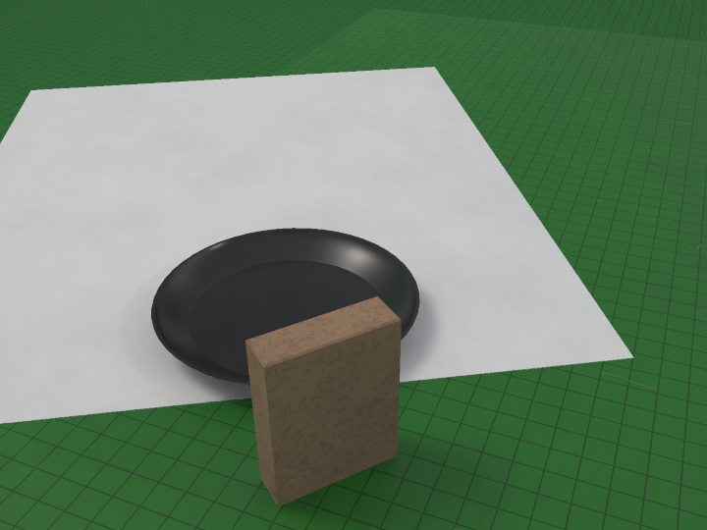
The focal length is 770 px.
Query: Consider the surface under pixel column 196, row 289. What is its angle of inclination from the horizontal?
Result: About 30°
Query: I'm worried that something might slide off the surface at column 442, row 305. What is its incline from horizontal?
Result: About 0°
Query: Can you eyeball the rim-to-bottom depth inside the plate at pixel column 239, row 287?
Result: About 12 mm
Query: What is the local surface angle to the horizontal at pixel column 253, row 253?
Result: About 32°
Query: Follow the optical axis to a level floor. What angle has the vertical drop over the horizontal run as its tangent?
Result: About 33°
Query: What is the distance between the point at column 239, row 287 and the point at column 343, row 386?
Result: About 163 mm
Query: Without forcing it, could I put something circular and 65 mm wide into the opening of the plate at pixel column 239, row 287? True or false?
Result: True
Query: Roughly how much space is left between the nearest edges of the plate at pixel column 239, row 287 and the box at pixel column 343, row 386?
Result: About 27 mm
